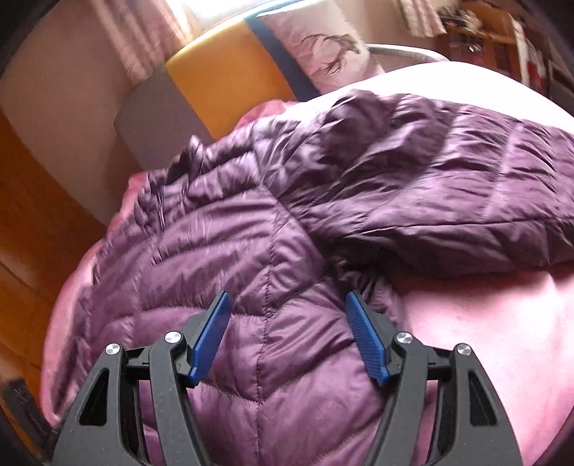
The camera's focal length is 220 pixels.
**How far back from the lens is pixel (411, 176)? No need to be exact.**
142 mm

**Let me know the depth of pixel (197, 120). No need to be exact.**
767 mm

**Answer this for the image: pixel (427, 90) closer to the camera than pixel (470, 186)? Answer yes or no.**
no

**Camera distance of pixel (106, 179)? No need to be exact.**
1016 mm

**Estimate the camera's range to pixel (370, 260). No need to be exact.**
126 mm

